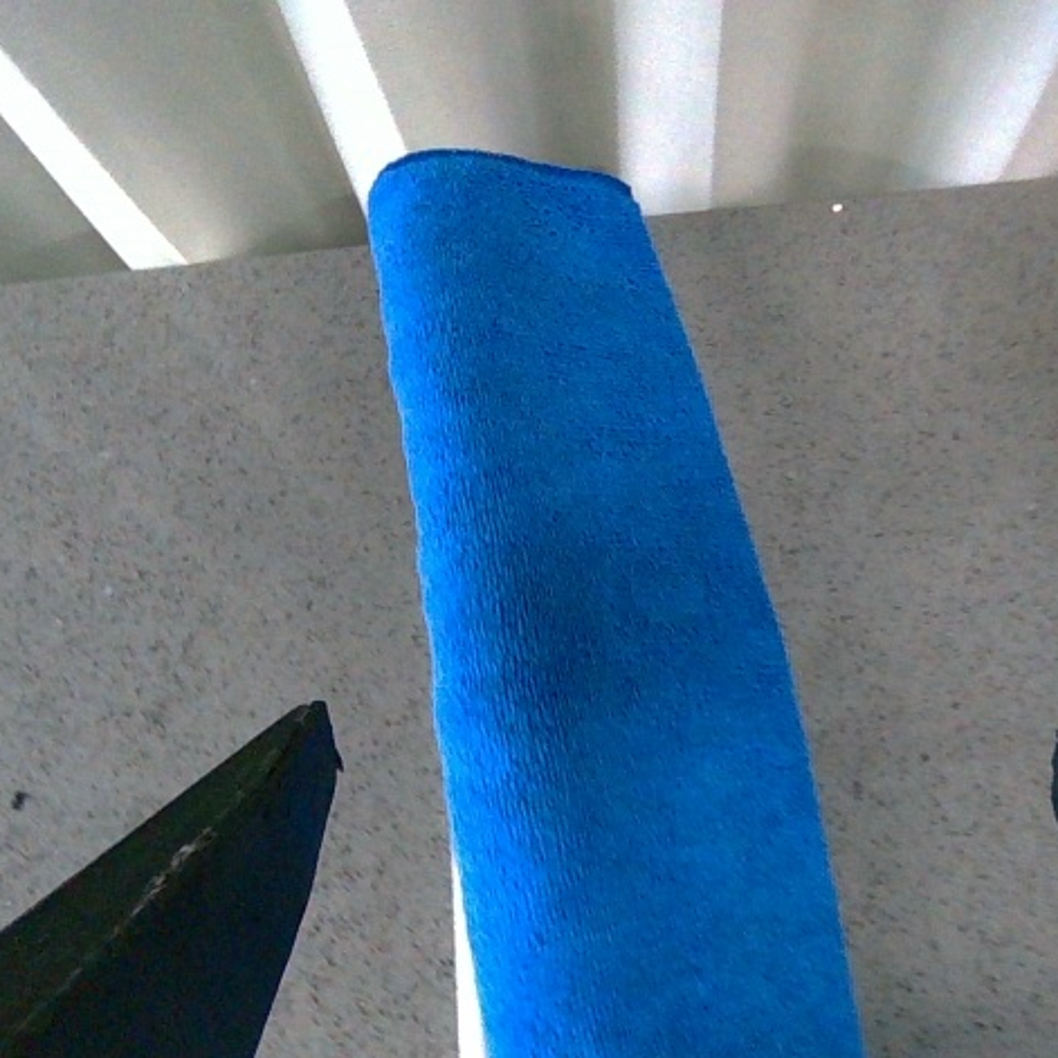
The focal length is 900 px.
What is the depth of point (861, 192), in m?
0.493
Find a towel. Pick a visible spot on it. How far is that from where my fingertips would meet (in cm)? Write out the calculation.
Where the fingertips would meet: pixel (682, 742), depth ≈ 10.2 cm
Towel: pixel (652, 904), depth ≈ 20.4 cm
Ahead = object depth − fingertip depth = 20.4 − 10.2 = 10.2 cm
Right of the fingertips ≈ 0.2 cm
Down from the fingertips ≈ 5.8 cm
Straight-line distance = √(ahead² + right² + down²) = √(10.2² + 0.2² + 5.8²) = 11.7 cm
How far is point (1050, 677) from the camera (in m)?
0.360
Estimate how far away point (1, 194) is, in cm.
49.3
